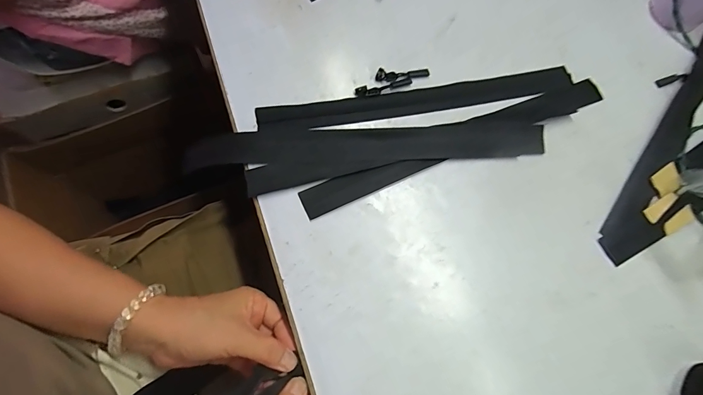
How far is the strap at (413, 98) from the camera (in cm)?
40.0
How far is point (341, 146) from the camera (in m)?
0.368
